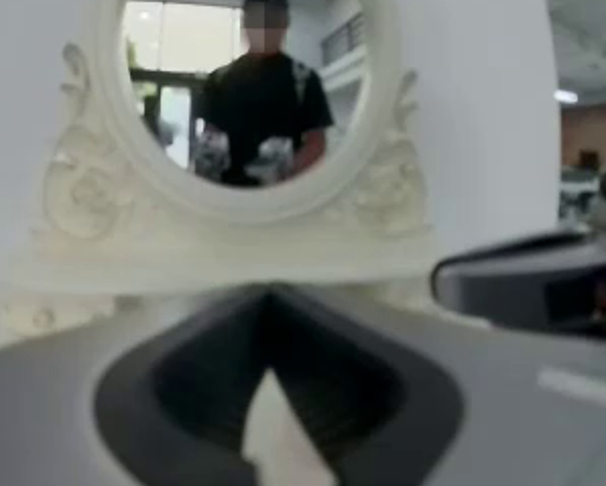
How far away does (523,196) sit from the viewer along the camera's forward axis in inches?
27.70

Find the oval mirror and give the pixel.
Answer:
(255,82)

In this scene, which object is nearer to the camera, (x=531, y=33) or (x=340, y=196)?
(x=340, y=196)

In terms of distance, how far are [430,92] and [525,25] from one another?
443mm

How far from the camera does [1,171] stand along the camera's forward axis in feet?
1.155

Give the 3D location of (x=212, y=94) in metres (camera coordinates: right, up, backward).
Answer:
(-0.148, 0.237, -0.442)

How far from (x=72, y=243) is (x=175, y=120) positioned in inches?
10.01

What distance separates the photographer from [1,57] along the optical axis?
29.2 cm

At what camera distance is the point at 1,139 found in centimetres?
33.7

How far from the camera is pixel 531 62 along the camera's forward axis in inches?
24.58

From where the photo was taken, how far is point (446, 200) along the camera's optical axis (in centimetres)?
60.4

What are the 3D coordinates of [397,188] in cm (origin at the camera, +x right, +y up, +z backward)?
(17.3, 9.3, -55.1)

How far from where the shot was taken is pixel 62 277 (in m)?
0.333

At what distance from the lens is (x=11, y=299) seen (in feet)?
0.995

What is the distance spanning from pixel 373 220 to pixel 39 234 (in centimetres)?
55.6

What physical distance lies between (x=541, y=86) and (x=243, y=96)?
0.797 metres

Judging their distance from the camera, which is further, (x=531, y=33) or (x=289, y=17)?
(x=531, y=33)
